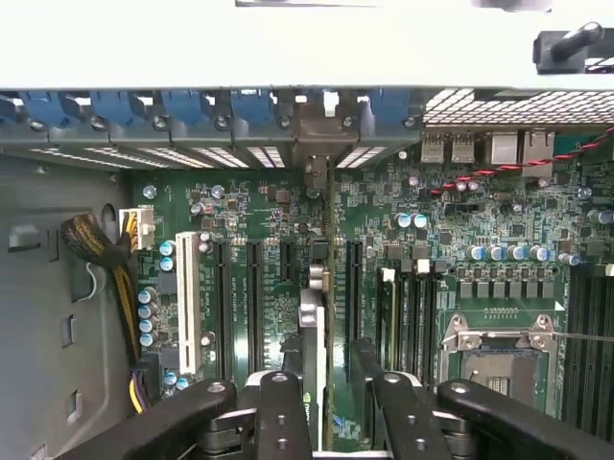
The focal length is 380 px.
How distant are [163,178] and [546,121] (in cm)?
21.6

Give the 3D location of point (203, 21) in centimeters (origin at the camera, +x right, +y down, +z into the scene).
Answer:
(-2.2, -4.5, 7.9)

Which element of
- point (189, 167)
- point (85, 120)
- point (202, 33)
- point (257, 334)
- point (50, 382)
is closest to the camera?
point (202, 33)

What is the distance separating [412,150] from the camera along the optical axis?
22.9cm

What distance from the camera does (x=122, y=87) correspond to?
3.28 inches

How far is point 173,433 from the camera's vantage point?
0.267 ft

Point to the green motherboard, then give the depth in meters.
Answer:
(270,201), 0.234 meters

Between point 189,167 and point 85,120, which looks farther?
point 189,167

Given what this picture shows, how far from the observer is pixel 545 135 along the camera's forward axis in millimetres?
203

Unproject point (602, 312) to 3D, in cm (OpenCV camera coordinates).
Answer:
(19.2, 5.1, 24.1)

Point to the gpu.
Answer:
(323,278)

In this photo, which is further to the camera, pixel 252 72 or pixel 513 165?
pixel 513 165

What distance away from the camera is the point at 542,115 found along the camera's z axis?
0.584 feet

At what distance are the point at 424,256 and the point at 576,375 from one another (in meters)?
0.13

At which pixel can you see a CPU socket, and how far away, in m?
(499, 356), 0.242 m

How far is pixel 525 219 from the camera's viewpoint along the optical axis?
23.7 centimetres

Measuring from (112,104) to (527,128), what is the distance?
0.20 metres

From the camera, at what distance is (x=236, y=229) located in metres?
0.23

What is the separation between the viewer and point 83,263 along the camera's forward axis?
0.19m

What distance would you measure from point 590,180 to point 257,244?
0.699 ft
